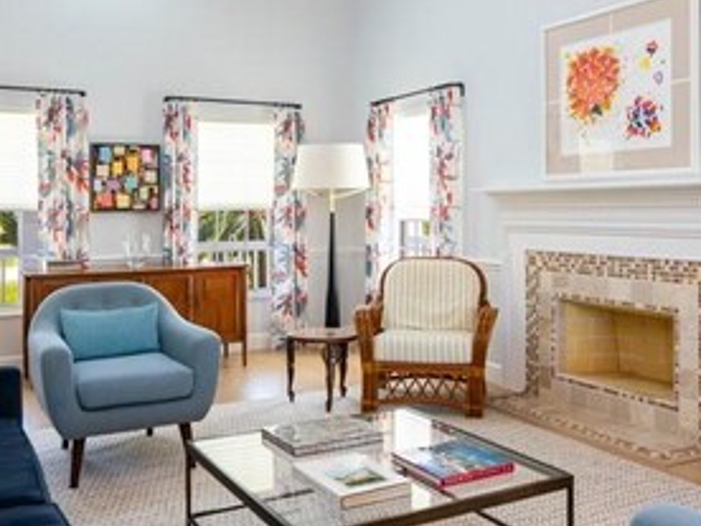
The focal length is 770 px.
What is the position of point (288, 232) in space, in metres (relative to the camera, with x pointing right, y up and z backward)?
(-0.56, 0.27, -6.82)

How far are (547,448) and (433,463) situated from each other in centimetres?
169

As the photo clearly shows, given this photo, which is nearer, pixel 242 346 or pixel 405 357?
pixel 405 357

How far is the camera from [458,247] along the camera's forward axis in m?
5.87

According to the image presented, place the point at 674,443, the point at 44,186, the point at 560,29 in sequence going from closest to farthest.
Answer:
the point at 674,443 < the point at 560,29 < the point at 44,186

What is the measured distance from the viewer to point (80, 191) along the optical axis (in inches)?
235

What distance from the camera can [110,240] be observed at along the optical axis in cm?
628

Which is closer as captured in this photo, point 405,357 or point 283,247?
point 405,357

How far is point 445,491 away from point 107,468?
2.02m

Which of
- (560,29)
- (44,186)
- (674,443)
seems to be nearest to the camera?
(674,443)

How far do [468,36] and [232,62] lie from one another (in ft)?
6.95

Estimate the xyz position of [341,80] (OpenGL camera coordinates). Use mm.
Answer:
(-93, 1703, -7158)

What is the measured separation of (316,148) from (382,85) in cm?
144

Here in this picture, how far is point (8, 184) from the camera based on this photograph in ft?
19.3

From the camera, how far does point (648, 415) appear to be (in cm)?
444

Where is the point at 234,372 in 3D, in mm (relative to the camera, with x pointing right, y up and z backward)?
(-915, -855, -6009)

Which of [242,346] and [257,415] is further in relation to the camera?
[242,346]

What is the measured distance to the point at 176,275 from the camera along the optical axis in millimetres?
6030

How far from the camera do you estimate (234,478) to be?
97.0 inches

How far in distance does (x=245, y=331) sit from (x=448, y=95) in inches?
97.4

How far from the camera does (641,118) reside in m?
4.40

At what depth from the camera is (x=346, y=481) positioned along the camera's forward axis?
7.80ft

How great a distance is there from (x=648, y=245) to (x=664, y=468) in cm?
127
